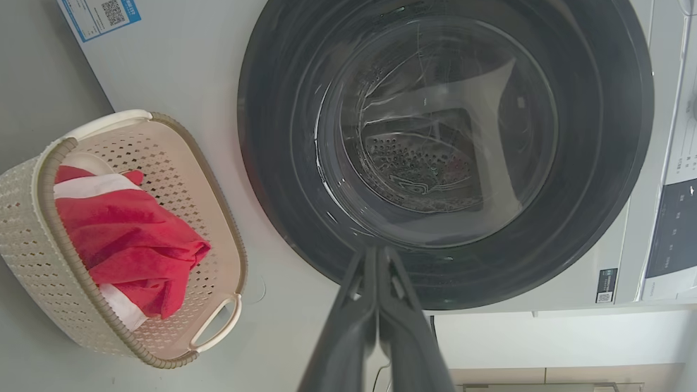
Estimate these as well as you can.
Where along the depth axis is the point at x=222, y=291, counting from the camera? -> 477 millimetres, roughly.
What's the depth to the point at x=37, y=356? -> Around 380 millimetres.
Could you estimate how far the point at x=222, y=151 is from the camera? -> Around 453 millimetres.
